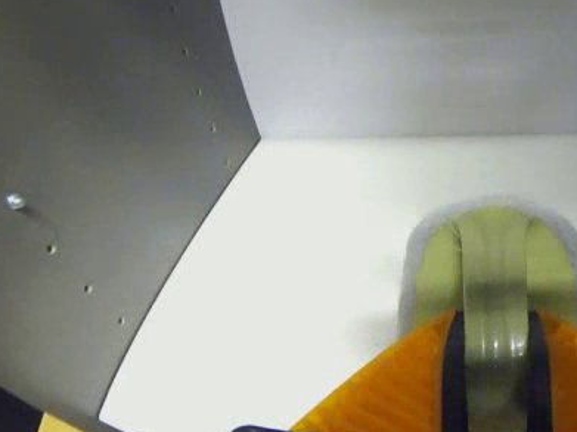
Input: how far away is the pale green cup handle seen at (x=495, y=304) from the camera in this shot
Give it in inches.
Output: 6
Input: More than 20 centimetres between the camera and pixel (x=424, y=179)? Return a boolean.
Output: True
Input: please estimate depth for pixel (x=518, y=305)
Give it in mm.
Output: 139
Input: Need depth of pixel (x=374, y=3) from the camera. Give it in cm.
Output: 28
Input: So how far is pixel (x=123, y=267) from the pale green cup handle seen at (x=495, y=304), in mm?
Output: 196
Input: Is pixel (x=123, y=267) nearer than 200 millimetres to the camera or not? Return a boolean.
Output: False
